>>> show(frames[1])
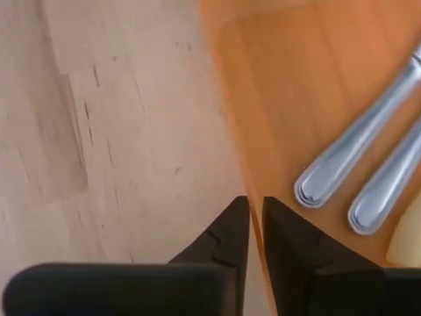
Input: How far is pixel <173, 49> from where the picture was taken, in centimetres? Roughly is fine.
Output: 18
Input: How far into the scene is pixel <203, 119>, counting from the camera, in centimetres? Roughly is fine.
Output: 17
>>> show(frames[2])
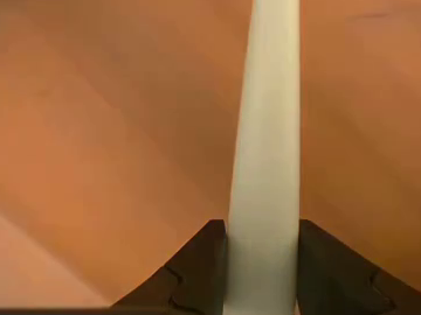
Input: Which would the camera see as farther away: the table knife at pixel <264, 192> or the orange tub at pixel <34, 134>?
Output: orange tub
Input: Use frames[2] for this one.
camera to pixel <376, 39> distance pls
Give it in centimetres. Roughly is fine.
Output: 12
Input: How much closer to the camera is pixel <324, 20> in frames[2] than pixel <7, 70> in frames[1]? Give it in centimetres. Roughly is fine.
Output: 6
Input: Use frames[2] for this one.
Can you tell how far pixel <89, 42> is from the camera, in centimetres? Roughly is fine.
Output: 13
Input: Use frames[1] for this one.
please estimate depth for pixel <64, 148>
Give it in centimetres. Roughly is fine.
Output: 18
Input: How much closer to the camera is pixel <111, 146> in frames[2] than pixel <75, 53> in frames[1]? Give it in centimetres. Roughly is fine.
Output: 4
